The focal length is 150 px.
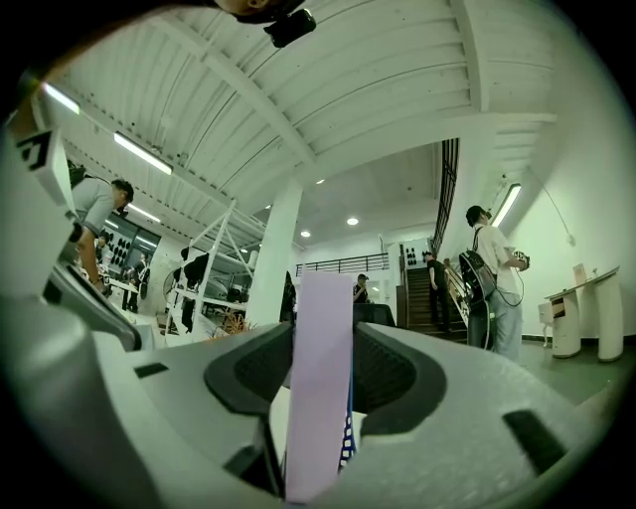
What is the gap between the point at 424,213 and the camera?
5.92 metres

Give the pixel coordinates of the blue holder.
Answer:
(347,437)

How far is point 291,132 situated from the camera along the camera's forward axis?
4.602 feet

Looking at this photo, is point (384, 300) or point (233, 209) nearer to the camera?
point (233, 209)

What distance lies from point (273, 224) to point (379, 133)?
5.112 ft

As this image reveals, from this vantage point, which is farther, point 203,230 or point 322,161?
point 203,230

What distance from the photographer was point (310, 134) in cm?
152.3

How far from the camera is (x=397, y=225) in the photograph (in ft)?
21.55

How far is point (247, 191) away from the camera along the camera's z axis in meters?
2.49

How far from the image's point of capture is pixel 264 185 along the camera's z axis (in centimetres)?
232.4

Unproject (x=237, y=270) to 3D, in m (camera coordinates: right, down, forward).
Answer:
(-1.052, 0.262, 1.764)

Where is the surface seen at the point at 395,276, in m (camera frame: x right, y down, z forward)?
(1.382, 0.484, 2.550)

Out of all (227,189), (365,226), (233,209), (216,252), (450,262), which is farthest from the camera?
(365,226)

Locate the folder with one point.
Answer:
(323,328)

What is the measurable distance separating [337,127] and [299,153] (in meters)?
0.53

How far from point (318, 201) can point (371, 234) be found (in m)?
3.26

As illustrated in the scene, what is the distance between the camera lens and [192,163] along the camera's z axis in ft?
5.99

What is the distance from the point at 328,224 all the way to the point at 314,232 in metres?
1.00

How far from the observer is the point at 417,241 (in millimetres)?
7129
